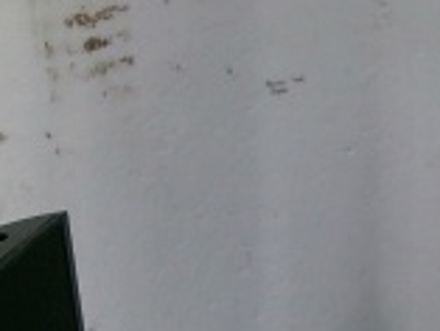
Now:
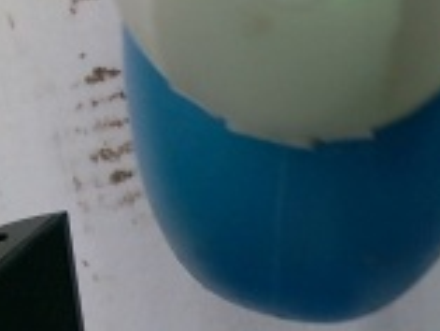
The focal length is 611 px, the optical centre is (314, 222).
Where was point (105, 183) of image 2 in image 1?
[77, 51]
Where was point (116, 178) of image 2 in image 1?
[90, 46]
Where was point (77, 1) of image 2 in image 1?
out of view
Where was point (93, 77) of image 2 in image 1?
out of view
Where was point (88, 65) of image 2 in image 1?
out of view
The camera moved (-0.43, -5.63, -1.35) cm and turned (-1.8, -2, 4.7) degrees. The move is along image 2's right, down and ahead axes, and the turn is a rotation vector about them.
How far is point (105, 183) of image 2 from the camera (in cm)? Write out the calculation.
In image 1: (77, 51)
Lens distortion: small
With the camera's turn undone = (77, 51) rotated by (1.8, 2, -4.7) degrees = (85, 52)
Disparity in y = 52 − 183 = -131 px
Pixels from centre = 52 − 222 = -170 px
Depth = (focal length × move down − pixels from centre × move ahead) ÷ disparity = (611 × (-5.63) − (-170) × (-1.35)) ÷ (-131) = (-3439.93 − 229.5) ÷ (-131) = -3669.43 ÷ (-131) = 28.0 cm
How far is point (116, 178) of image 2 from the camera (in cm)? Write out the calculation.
In image 1: (90, 46)
Lens distortion: small
With the camera's turn undone = (90, 46) rotated by (1.8, 2, -4.7) degrees = (98, 45)
Disparity in y = 45 − 178 = -133 px
Pixels from centre = 45 − 222 = -177 px
Depth = (focal length × move down − pixels from centre × move ahead) ÷ disparity = (611 × (-5.63) − (-177) × (-1.35)) ÷ (-133) = (-3439.93 − 238.95) ÷ (-133) = -3678.88 ÷ (-133) = 27.7 cm
